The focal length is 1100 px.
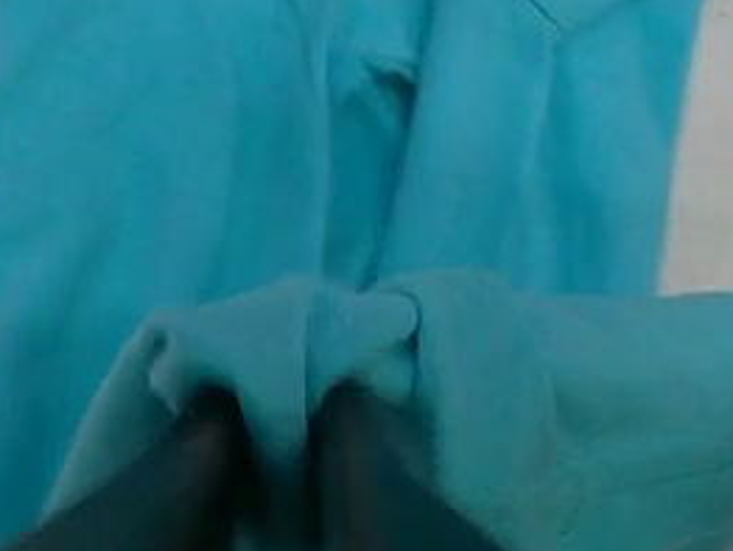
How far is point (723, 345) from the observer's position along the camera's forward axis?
0.637 feet

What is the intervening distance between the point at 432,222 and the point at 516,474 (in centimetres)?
11.4

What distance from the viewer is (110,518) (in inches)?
3.69

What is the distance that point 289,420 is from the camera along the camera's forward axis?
128 millimetres

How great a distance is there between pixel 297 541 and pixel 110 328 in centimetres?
12.5

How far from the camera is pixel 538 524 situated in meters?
0.17

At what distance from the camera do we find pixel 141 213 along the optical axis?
0.810 feet

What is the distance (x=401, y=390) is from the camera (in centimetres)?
14.2

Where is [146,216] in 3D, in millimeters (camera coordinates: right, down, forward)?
(-50, -13, 247)

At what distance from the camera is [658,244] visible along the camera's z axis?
12.02 inches

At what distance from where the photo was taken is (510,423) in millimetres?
158

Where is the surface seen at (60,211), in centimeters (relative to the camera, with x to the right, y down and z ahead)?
(-6.8, -1.4, 24.1)

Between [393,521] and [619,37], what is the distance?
0.751 feet

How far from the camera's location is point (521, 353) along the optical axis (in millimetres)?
161

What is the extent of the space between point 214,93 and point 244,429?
140 millimetres

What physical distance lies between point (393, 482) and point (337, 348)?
33mm

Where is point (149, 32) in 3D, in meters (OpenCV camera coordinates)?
(-0.049, -0.055, 0.249)
